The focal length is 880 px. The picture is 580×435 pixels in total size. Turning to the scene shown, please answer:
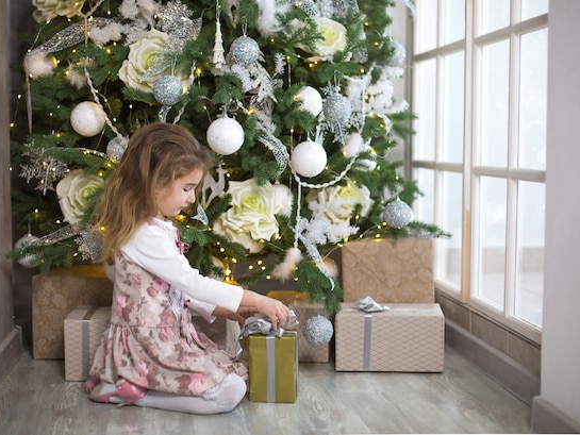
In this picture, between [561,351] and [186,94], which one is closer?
[561,351]

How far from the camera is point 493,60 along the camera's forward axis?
347 centimetres

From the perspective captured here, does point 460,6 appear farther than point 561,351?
Yes

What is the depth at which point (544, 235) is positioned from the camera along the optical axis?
293 cm

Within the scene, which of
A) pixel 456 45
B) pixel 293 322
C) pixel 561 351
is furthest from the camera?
pixel 456 45

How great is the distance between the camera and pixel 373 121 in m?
3.71

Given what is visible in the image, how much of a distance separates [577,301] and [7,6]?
2.76 metres

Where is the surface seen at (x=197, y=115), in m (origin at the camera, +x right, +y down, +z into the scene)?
(-0.37, -0.40, 3.46)

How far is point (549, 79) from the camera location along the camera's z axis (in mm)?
2662

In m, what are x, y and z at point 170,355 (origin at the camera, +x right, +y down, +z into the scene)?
(-0.41, 0.47, 2.99)

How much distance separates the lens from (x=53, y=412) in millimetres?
2942

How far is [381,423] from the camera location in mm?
2817

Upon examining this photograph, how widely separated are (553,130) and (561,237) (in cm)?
32

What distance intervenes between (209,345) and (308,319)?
45cm

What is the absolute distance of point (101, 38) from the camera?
3473 millimetres

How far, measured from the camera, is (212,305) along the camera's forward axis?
3214 mm

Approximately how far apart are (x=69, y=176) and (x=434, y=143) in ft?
5.64

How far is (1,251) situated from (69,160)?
18.5 inches

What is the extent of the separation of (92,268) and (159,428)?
3.86 ft

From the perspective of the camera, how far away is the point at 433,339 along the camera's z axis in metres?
3.40

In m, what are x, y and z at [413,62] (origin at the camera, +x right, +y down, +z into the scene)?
(0.62, -0.78, 4.37)

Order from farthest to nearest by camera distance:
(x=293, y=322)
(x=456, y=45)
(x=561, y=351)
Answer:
(x=456, y=45), (x=293, y=322), (x=561, y=351)

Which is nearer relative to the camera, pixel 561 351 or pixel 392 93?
pixel 561 351
